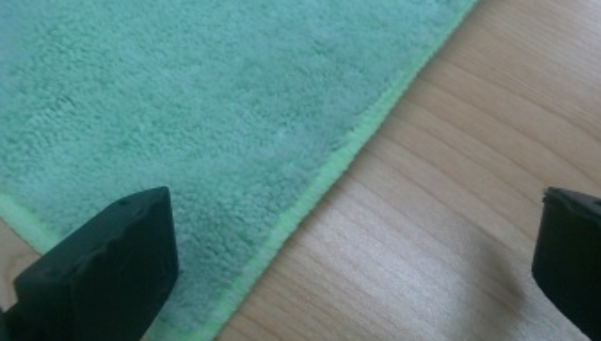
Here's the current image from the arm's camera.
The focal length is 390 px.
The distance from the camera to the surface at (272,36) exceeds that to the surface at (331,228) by 3 cm.
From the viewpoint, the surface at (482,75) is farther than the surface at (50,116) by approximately 2 cm.
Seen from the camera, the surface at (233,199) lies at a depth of 10 cm.
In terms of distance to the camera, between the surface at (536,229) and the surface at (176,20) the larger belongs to the surface at (176,20).
